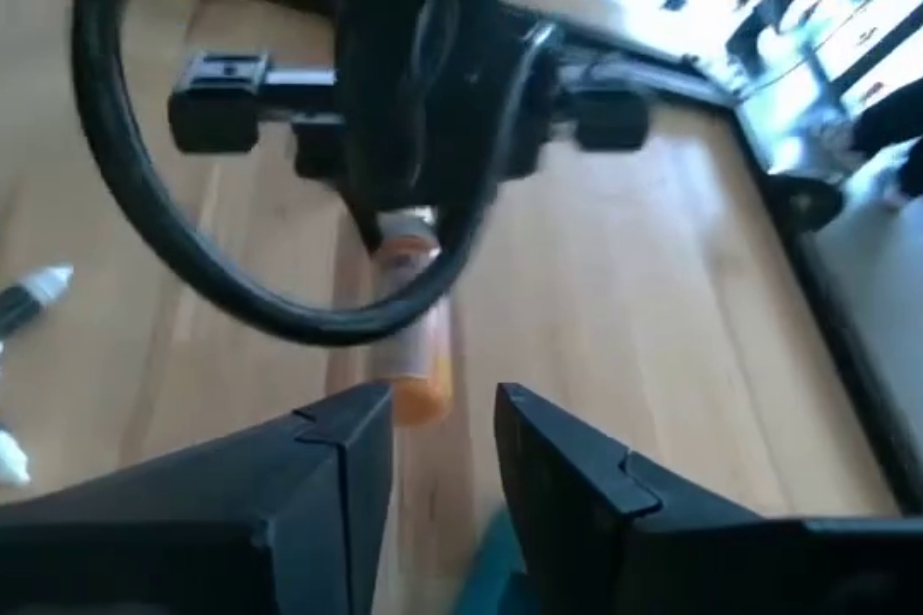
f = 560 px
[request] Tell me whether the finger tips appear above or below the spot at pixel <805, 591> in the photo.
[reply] above
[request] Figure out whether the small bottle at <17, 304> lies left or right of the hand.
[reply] left
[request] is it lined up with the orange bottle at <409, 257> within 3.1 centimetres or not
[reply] yes
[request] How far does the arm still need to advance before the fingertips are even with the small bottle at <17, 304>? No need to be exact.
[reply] 16 centimetres
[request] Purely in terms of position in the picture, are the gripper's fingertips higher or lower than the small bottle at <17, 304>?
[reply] lower
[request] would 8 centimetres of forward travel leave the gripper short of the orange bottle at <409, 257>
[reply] yes
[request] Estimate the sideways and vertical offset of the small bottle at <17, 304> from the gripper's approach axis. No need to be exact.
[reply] 20 centimetres to the left and 4 centimetres down
